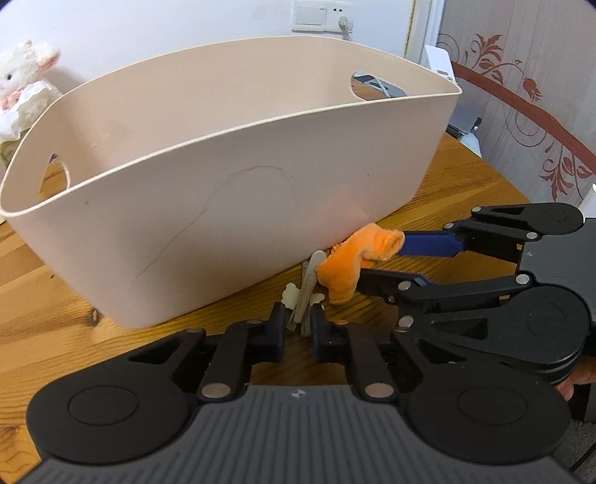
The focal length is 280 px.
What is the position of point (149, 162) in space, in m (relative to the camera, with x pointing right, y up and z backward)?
(-0.046, 0.024, -0.073)

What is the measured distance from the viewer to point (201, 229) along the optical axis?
0.108 metres

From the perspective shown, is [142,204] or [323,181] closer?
[142,204]

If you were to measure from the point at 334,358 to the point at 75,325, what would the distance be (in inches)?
7.27

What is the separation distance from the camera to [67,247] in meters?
0.075

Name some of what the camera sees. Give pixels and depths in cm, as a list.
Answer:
- large beige basket (230,209): 10.8 cm
- grey hair clip (307,294): 16.4 cm

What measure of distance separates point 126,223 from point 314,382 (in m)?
0.124

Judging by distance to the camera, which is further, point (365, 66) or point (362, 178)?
point (365, 66)

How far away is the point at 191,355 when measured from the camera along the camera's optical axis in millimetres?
77

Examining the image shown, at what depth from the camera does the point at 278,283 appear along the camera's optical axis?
18.2cm

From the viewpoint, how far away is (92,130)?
0.187 meters

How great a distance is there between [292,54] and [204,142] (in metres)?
0.251

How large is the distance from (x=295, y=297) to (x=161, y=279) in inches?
3.05

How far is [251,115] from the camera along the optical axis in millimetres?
283

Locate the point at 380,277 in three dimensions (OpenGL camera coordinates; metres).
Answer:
(0.045, -0.020, -0.151)

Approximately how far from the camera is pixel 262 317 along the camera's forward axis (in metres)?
0.166

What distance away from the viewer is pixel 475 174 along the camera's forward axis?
0.297m

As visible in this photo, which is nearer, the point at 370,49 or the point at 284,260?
the point at 284,260
